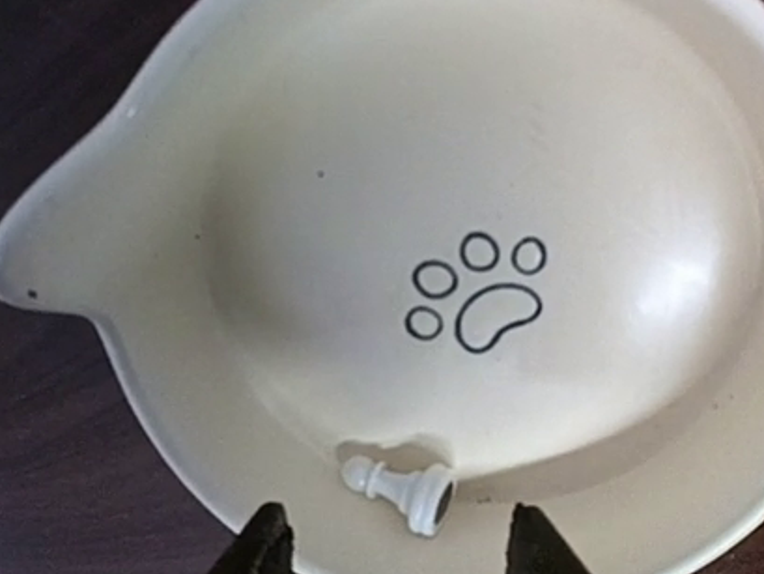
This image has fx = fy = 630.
How far is the cream paw-print bowl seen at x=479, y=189 from where the fingertips are (centimetres)? Digits only.
6.0
How far is the white pawn from where the fingertips are (centimetres)? Digits only.
2.8
